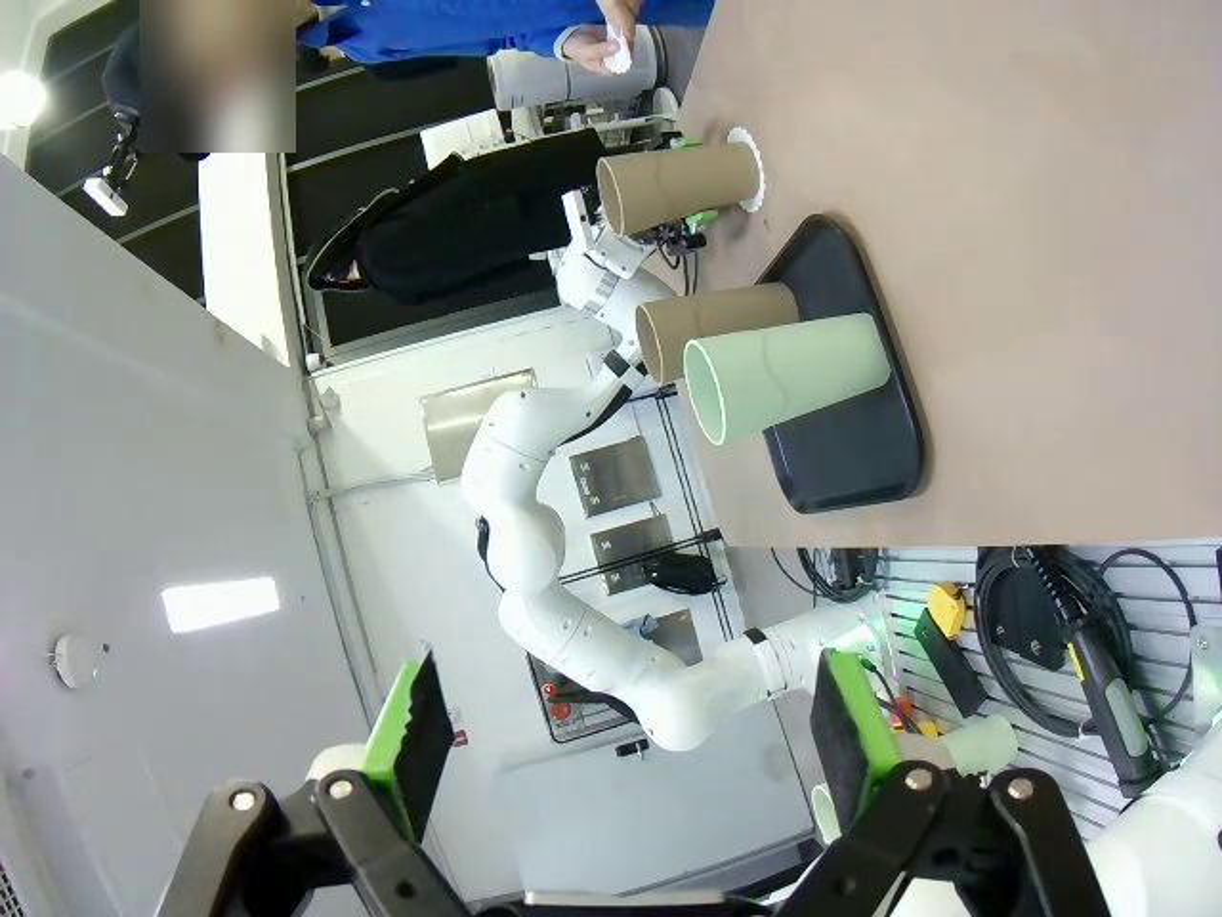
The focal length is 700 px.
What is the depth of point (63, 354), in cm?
170.9
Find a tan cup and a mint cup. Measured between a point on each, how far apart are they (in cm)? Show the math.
Tan cup: at (669, 323), depth ≈ 65.4 cm
Mint cup: at (753, 381), depth ≈ 51.1 cm
Offset in the image plane ≈ 9.0 cm
Depth offset = 65.4 − 51.1 = 14.3 cm
Distance = √(offset in the image plane² + depth offset²) = √(9.0² + 14.3²) = 16.9 cm
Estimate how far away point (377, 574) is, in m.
4.14
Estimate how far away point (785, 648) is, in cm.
101.2
